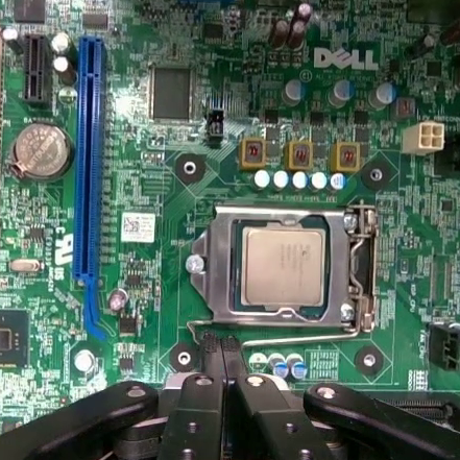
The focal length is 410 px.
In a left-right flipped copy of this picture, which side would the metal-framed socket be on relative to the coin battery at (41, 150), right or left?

Left

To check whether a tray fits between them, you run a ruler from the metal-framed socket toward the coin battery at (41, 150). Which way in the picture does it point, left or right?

Left

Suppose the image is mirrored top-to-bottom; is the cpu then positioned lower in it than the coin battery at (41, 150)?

No

